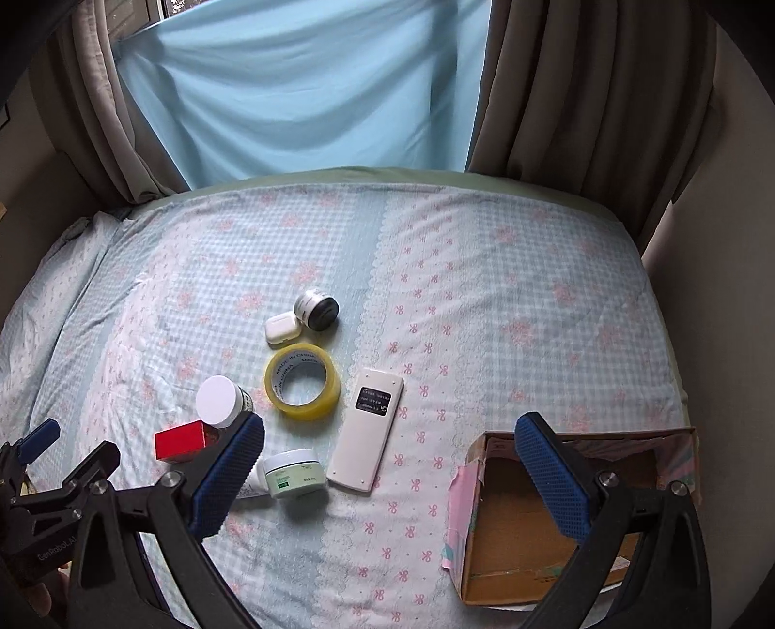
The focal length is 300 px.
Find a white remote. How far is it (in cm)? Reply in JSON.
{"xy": [365, 427], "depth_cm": 34.8}
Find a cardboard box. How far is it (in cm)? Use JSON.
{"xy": [543, 522], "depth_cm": 27.4}
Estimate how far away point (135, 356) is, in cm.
42.6
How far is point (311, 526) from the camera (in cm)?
29.9
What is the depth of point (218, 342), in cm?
43.3
